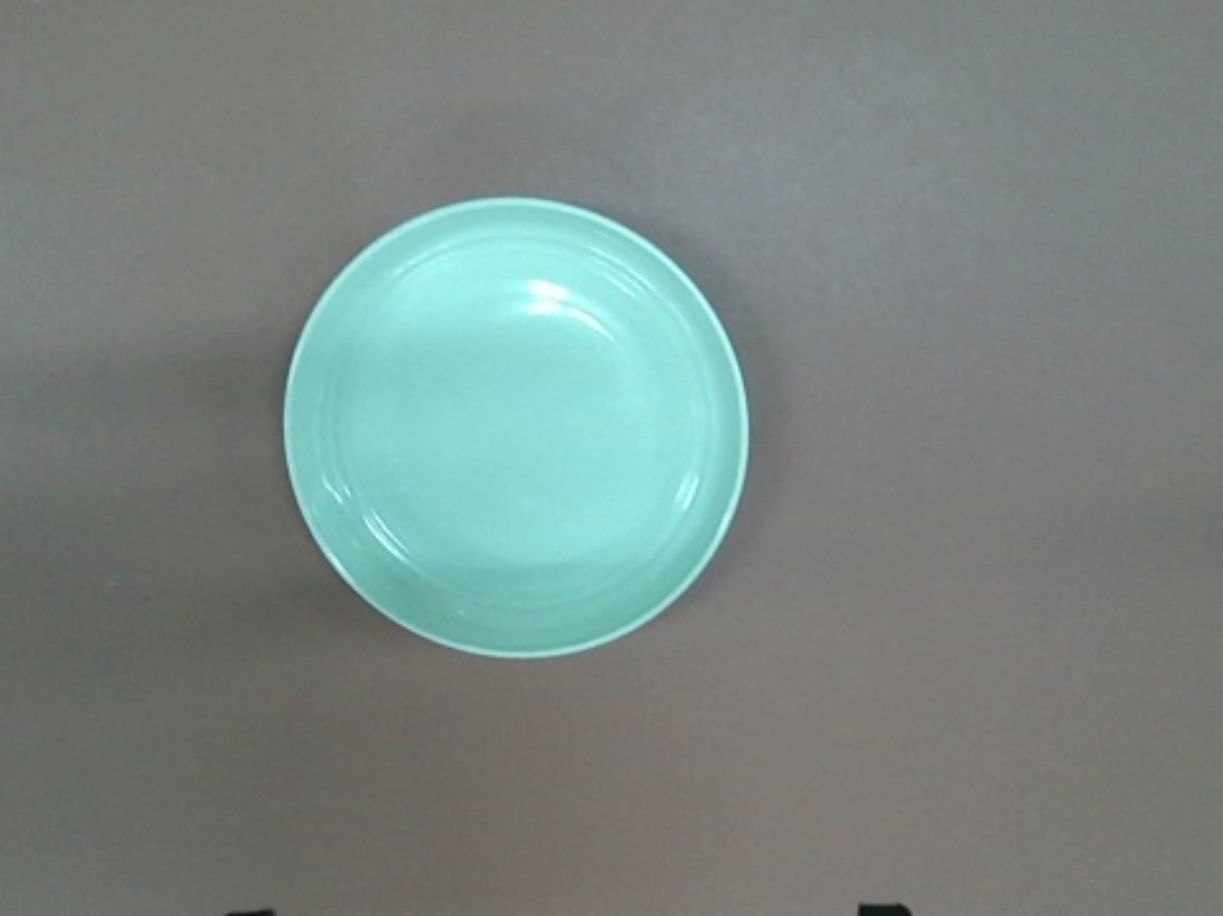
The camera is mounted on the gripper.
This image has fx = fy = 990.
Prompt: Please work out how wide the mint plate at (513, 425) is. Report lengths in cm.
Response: 19.5 centimeters

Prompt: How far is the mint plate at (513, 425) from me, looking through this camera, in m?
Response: 0.437 meters

